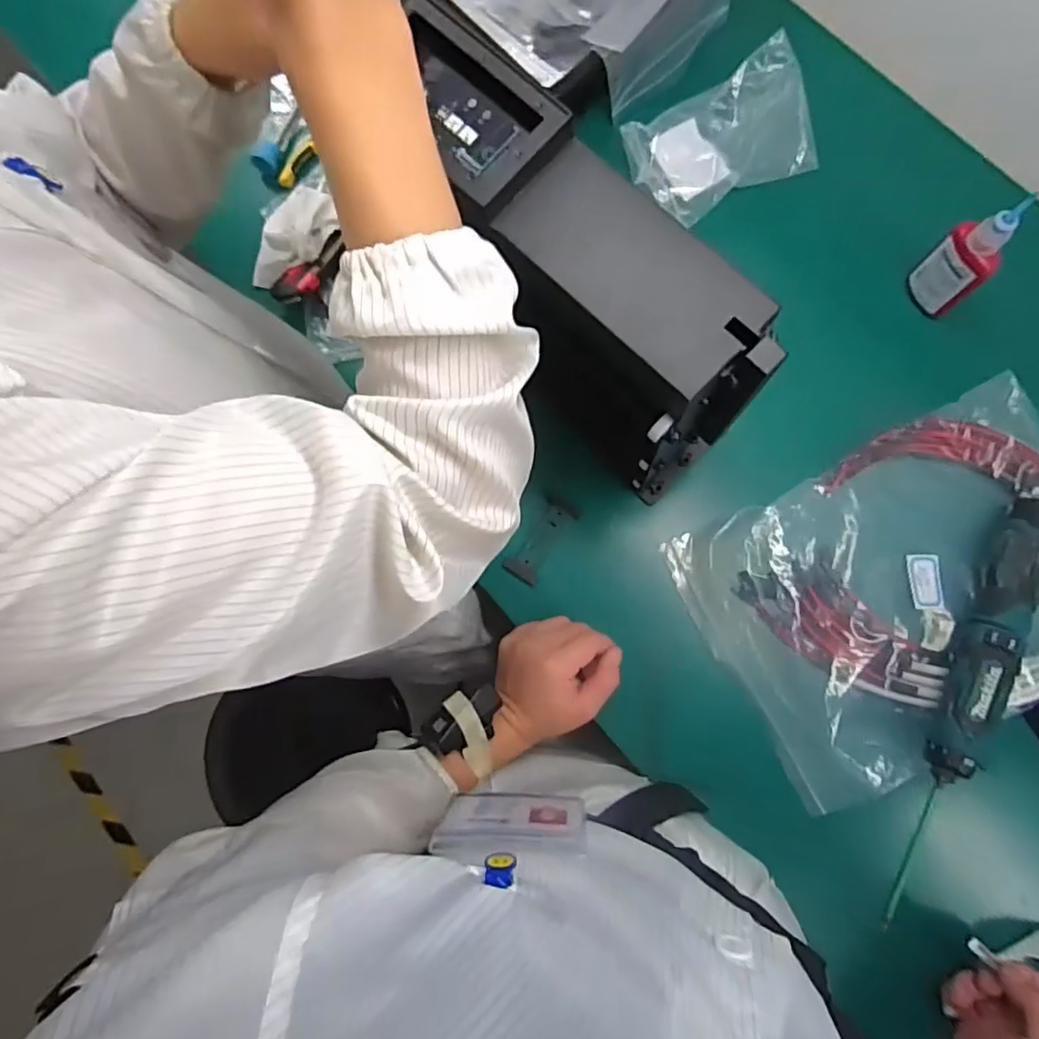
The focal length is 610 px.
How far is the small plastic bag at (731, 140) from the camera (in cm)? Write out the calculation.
Opposite edges: (631, 177), (806, 94)
Actual size: about 20.4 cm
Size in the image = sqrt((806 - 631)^2 + (177 - 94)^2) = 194 px
Depth = focal length * actual size / size in the image = 610 * 20.4 / 194 = 64.1 cm
